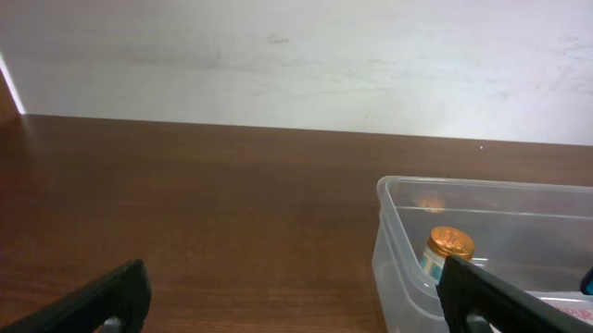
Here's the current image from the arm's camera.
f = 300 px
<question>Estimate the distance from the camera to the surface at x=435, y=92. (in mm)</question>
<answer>608 mm</answer>
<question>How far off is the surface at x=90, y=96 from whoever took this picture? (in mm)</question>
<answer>616 mm</answer>
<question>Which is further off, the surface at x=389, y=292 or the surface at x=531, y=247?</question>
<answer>the surface at x=531, y=247</answer>
